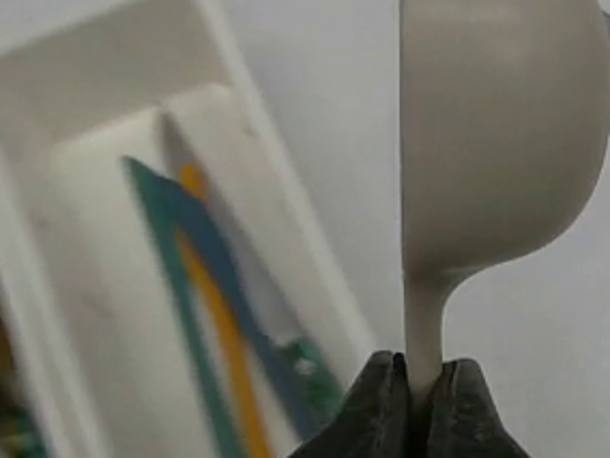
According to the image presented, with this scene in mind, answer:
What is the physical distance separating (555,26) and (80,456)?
0.219 meters

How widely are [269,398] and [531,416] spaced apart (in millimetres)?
100

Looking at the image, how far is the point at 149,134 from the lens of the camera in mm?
375

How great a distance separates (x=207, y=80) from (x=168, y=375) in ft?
0.412

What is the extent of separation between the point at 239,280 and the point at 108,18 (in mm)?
109

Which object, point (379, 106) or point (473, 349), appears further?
point (379, 106)

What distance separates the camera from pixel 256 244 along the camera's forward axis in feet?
1.140

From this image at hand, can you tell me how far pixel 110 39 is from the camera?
1.131ft

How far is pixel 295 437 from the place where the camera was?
0.318 m

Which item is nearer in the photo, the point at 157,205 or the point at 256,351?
the point at 256,351

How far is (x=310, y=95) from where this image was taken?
37.6 cm

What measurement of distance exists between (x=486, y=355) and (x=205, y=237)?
120 mm

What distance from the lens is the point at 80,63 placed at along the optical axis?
348mm

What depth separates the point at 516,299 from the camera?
1.068 feet

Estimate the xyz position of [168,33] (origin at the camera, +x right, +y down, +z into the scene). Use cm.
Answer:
(-5.2, -7.6, 35.0)

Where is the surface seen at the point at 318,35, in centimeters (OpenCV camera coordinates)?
(0.7, -8.6, 38.6)

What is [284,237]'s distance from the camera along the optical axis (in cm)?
34.7

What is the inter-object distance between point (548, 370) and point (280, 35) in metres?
0.191

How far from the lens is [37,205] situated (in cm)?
33.0

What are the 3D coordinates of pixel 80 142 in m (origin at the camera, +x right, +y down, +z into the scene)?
(-0.092, -0.036, 0.379)
